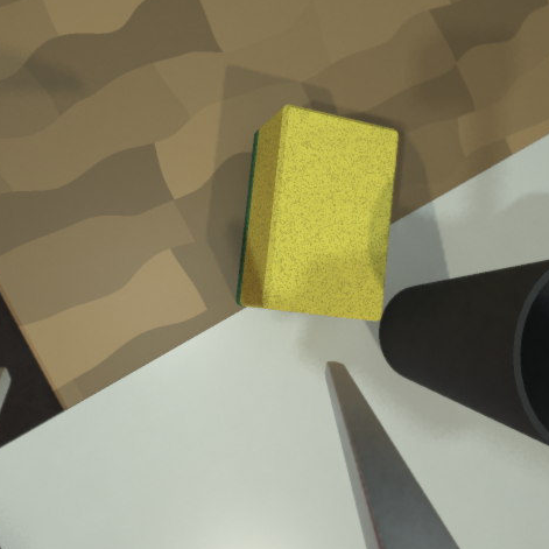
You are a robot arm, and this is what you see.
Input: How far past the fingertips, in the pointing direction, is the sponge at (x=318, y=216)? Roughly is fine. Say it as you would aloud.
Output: Eleven centimetres.
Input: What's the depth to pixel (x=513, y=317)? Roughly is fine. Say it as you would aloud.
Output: Seventeen centimetres.
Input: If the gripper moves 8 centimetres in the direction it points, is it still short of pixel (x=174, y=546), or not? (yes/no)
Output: No.
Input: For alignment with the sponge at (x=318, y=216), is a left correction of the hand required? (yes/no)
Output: No.
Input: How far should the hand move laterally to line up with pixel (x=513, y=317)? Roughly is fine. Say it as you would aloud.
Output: Right by twelve centimetres.
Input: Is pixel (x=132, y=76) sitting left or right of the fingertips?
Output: Left.
